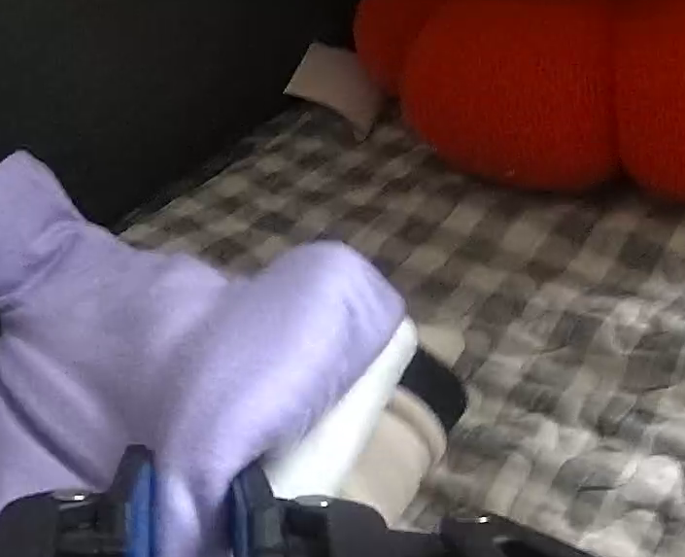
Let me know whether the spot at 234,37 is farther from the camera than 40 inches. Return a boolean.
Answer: False
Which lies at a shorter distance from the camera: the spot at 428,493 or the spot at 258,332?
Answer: The spot at 258,332.
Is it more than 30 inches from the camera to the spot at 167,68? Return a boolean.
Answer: False
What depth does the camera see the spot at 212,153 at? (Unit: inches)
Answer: 18.0 inches.
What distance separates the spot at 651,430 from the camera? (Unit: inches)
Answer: 8.8 inches.
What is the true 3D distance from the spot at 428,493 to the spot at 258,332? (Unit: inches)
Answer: 4.1 inches.
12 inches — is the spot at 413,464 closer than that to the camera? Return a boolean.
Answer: True
